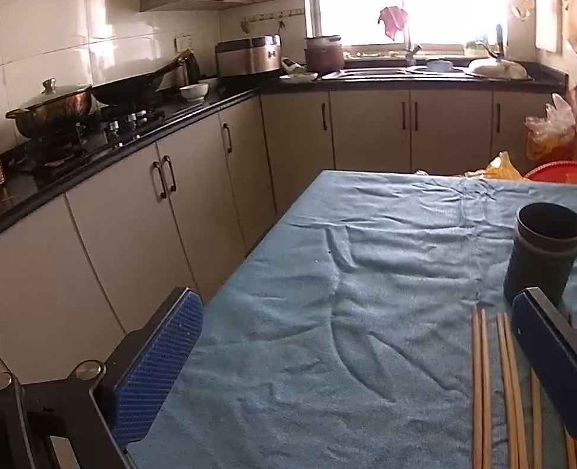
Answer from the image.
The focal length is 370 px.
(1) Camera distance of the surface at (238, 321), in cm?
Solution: Depth: 40.8 centimeters.
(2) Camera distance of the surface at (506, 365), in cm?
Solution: Depth: 28.9 centimeters.
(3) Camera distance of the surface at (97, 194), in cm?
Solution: Depth: 93.7 centimeters.
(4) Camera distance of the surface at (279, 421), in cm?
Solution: Depth: 29.2 centimeters.
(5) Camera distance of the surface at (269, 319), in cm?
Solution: Depth: 40.7 centimeters.
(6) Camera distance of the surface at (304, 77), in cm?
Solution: Depth: 169.9 centimeters.
